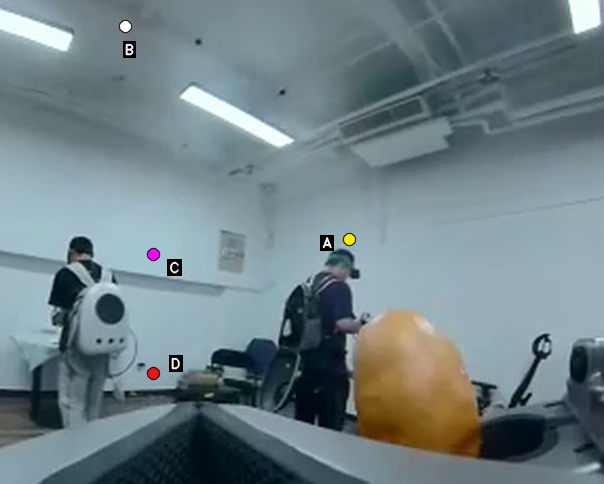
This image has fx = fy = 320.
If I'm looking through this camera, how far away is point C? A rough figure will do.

367 cm.

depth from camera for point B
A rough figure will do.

229 cm.

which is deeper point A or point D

Point A.

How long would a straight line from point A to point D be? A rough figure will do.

310 cm.

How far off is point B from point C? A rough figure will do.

262 cm.

